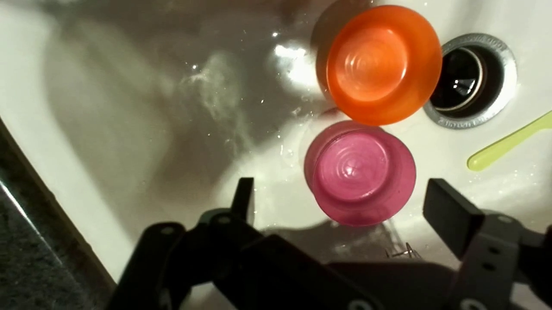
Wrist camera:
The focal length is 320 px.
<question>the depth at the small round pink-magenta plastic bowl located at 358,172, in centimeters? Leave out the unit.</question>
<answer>38.5</answer>
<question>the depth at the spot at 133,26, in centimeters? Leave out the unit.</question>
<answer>31.4</answer>
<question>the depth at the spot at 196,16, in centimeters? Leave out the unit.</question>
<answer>33.2</answer>
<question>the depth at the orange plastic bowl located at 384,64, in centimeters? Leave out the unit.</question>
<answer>33.5</answer>
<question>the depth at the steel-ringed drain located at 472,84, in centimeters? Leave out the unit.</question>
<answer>37.7</answer>
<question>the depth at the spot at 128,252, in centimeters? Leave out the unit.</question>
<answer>23.7</answer>
